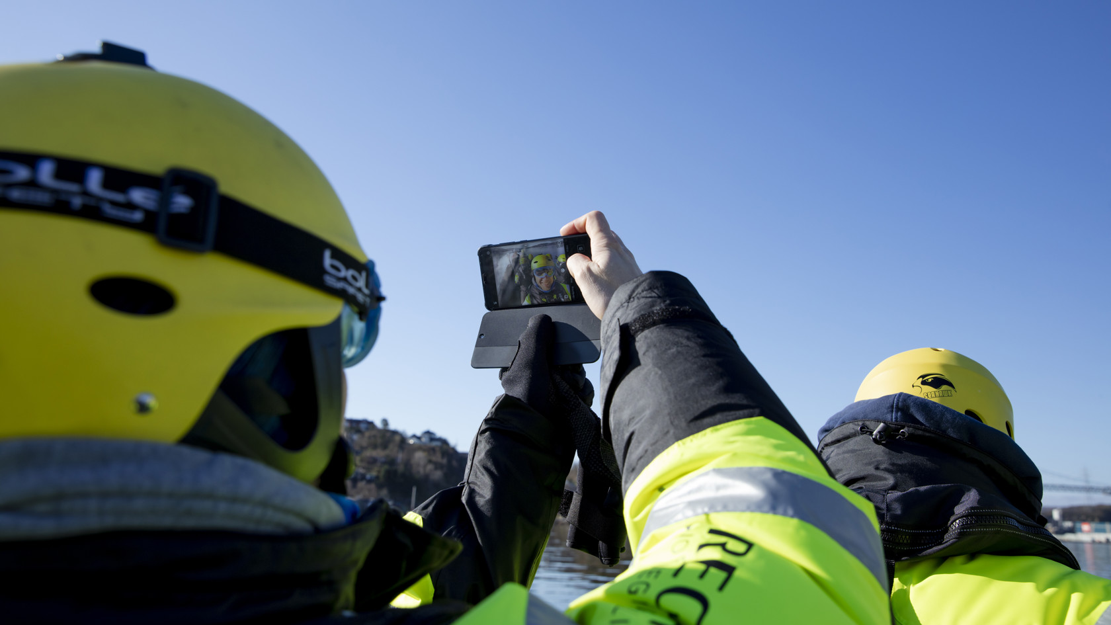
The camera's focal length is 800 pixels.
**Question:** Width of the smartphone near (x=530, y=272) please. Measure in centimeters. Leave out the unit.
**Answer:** 8.2

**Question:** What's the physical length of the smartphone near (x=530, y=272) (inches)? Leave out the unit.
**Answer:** 5.5

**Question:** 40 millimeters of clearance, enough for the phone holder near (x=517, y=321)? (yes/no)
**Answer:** no

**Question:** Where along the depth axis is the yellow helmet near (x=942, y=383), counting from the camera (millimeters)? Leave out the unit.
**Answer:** 1142

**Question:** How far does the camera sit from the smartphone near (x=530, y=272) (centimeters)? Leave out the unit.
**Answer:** 101.8

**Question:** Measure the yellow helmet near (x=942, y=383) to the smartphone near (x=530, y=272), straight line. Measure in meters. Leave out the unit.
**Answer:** 0.615

